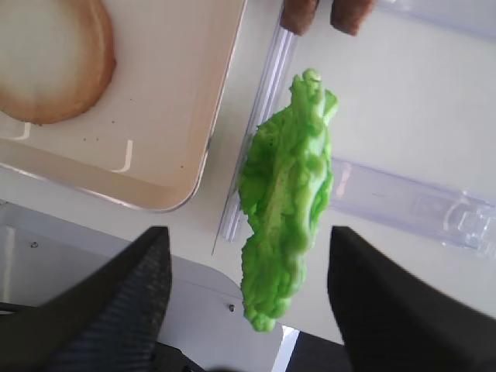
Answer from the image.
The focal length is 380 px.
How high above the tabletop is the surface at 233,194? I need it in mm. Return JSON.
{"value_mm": 0}
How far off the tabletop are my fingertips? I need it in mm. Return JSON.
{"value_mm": 134}
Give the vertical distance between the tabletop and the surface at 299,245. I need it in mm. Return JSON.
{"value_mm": 129}
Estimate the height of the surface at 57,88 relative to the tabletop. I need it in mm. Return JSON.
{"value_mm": 16}
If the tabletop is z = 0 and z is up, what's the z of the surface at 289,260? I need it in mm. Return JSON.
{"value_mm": 129}
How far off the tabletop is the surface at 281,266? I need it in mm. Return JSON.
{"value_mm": 125}
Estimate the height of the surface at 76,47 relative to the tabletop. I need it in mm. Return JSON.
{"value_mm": 15}
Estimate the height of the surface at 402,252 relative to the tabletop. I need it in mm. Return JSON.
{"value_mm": 0}
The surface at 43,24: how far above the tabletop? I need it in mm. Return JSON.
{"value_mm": 15}
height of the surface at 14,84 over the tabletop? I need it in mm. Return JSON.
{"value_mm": 16}
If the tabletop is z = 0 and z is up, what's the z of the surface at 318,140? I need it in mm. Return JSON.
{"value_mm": 116}
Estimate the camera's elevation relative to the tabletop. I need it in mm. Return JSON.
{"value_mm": 247}
